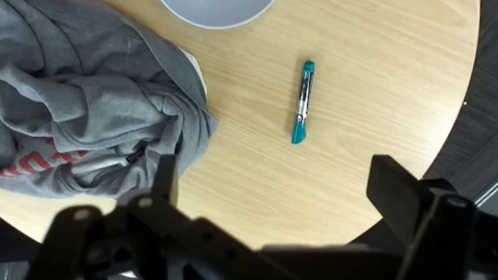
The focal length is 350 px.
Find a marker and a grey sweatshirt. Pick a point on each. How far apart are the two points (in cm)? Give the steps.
Marker: pixel (309, 67), depth ≈ 50.6 cm
Grey sweatshirt: pixel (64, 94), depth ≈ 46.2 cm
Offset across the image ≈ 33.5 cm
Depth offset = 50.6 - 46.2 = 4.4 cm
Distance = √(offset across the image² + depth offset²) = √(33.5² + 4.4²) = 33.8 cm
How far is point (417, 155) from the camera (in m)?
0.573
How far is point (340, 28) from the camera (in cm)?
48.6
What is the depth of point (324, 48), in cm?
50.1
